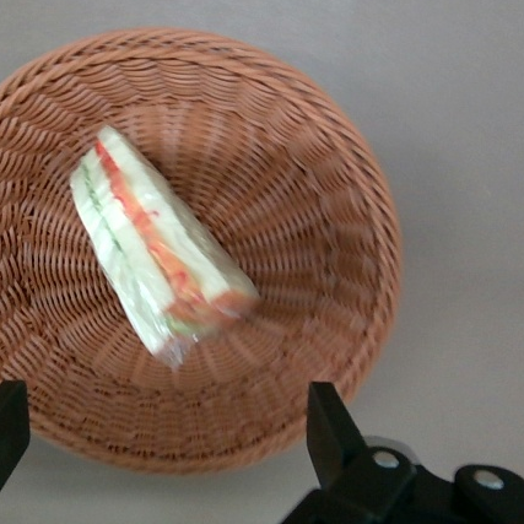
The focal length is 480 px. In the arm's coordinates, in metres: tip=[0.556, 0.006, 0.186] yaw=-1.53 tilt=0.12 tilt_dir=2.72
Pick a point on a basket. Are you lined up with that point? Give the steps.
Basket: at (6, 168)
Where the gripper would land: (186, 314)
Error right in the picture ≈ -0.122 m
Error up in the picture ≈ 0.055 m
Picture right, in the arm's axes = (cos(yaw), sin(yaw)) = (cos(-1.53), sin(-1.53)) = (0.041, -0.999)
Picture up, in the arm's axes = (-sin(yaw), cos(yaw)) = (0.999, 0.041)
Move = error right × picture right + error up × picture up = -0.122 × (0.041, -0.999) + 0.055 × (0.999, 0.041) = (0.050, 0.124) m
Goal = tip + move = (0.556, 0.006) + (0.050, 0.124) = (0.606, 0.130) m
Distance to move = √(0.050² + 0.124²) = 0.134 m
Lined up (within 0.02 m)? 0.134 ≥ 0.02, so no
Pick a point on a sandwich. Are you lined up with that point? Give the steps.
Sandwich: at (158, 248)
Where the gripper would land: (186, 314)
Error right in the picture ≈ -0.016 m
Error up in the picture ≈ 0.024 m
Picture right, in the arm's axes = (cos(yaw), sin(yaw)) = (cos(-1.53), sin(-1.53)) = (0.041, -0.999)
Picture up, in the arm's axes = (-sin(yaw), cos(yaw)) = (0.999, 0.041)
Move = error right × picture right + error up × picture up = -0.016 × (0.041, -0.999) + 0.024 × (0.999, 0.041) = (0.023, 0.017) m
Goal = tip + move = (0.556, 0.006) + (0.023, 0.017) = (0.579, 0.023) m
Distance to move = √(0.023² + 0.017²) = 0.029 m
Lined up (within 0.02 m)? 0.029 ≥ 0.02, so no
